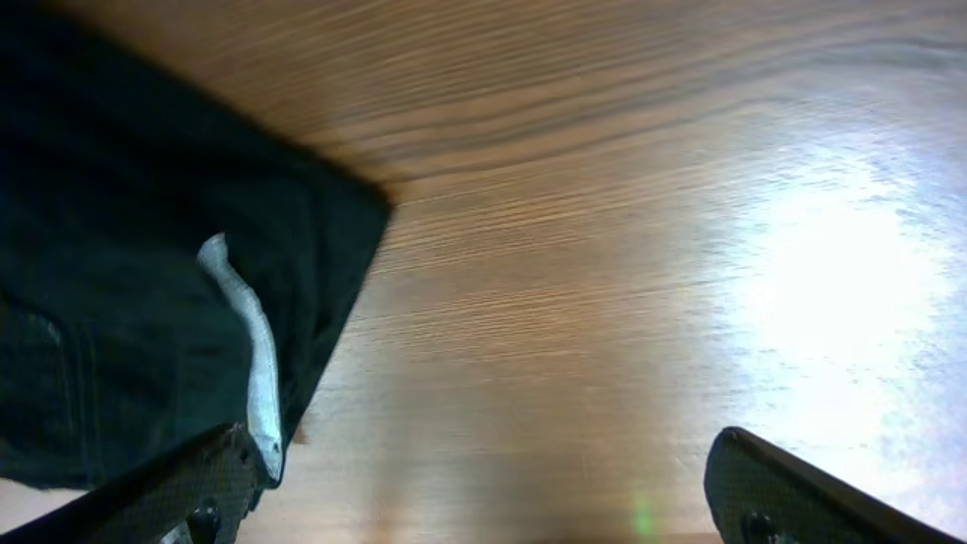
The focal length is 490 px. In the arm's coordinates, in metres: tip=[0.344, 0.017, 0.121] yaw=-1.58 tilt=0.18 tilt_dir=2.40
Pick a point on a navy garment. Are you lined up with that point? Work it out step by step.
Navy garment: pixel (139, 168)
Where the gripper would land: (519, 186)
Offset right in the image ≈ -0.173 m
Offset up in the image ≈ 0.001 m
Image right, in the arm's axes = (cos(yaw), sin(yaw)) = (cos(-1.58), sin(-1.58)) = (-0.009, -1.000)
Image up, in the arm's axes = (-sin(yaw), cos(yaw)) = (1.000, -0.009)
Move = offset right × image right + offset up × image up = -0.173 × (-0.009, -1.000) + 0.001 × (1.000, -0.009) = (0.003, 0.173) m
New position = tip + move = (0.344, 0.017) + (0.003, 0.173) = (0.347, 0.190) m
Distance to move = √(0.003² + 0.173²) = 0.173 m
Lined up (within 0.02 m)? 0.173 ≥ 0.02, so no
